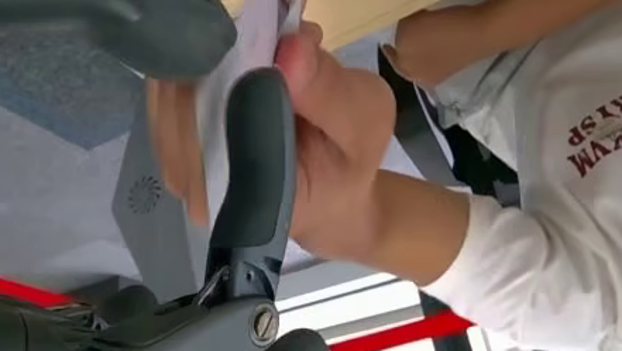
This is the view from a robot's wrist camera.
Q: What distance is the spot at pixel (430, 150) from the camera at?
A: approximately 1.00 metres
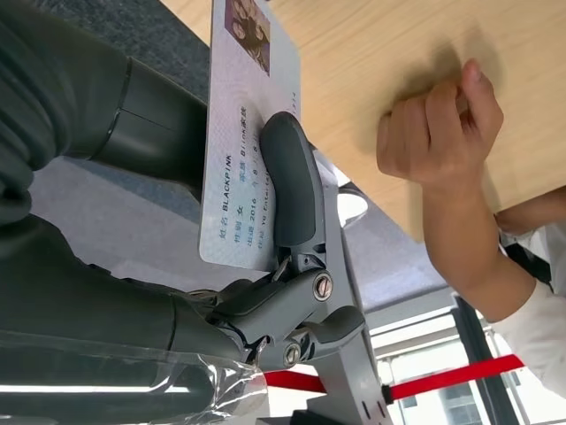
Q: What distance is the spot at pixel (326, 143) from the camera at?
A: approximately 0.37 metres
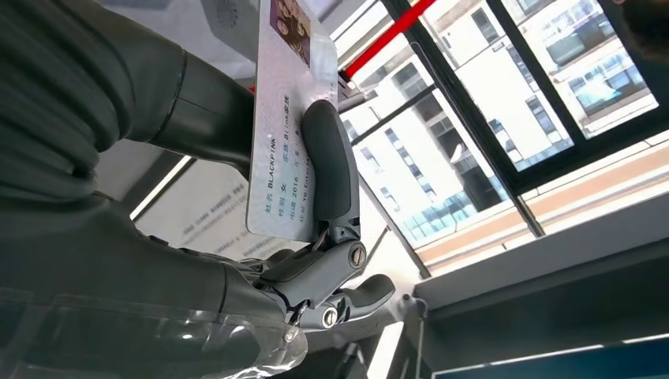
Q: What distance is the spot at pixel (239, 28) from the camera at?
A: approximately 1.17 metres
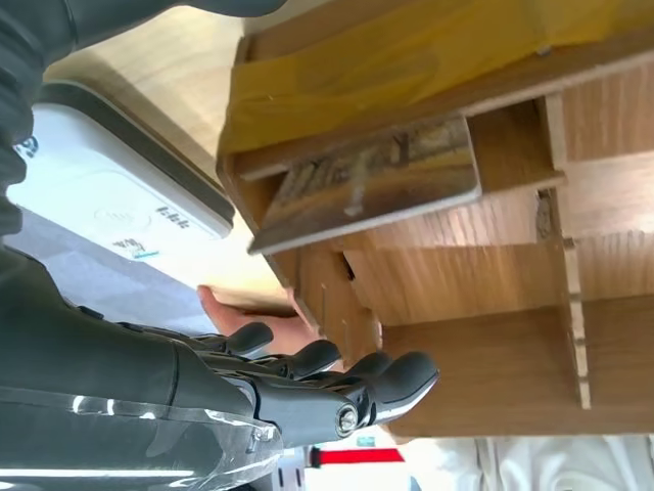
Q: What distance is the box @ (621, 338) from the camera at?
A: approximately 0.21 metres
